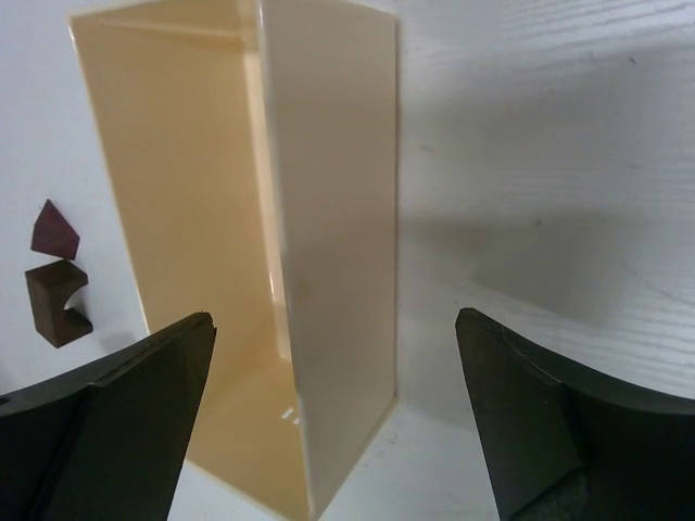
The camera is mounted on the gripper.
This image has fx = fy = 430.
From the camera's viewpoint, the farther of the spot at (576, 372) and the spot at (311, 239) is the spot at (311, 239).
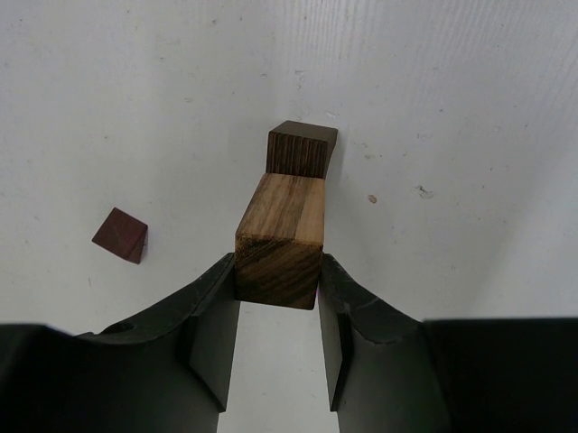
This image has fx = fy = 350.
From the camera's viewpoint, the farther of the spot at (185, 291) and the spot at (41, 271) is the spot at (41, 271).
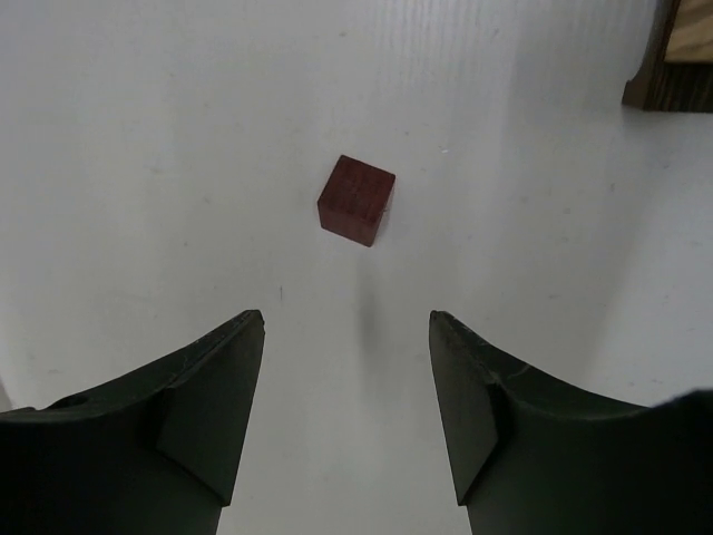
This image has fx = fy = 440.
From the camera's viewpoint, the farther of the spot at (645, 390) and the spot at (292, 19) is the spot at (645, 390).
